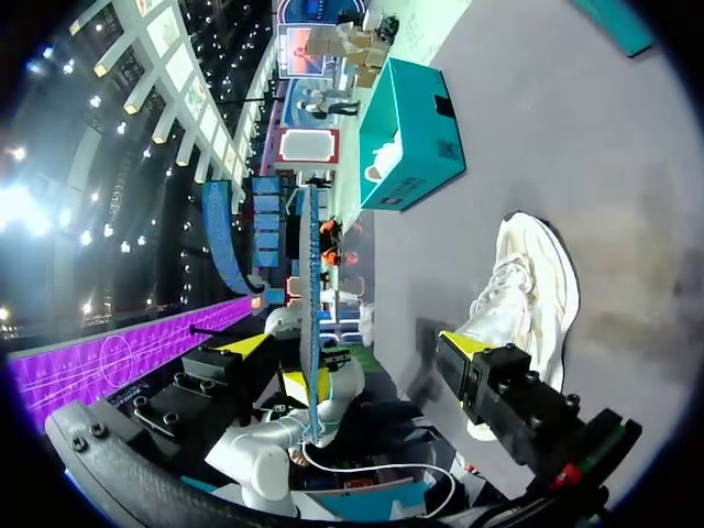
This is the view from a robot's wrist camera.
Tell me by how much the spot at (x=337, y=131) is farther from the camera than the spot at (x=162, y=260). Close to 2.21 m.
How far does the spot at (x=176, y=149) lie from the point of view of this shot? The depth is 4.60 m.
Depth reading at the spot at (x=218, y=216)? It's about 6.52 m away.
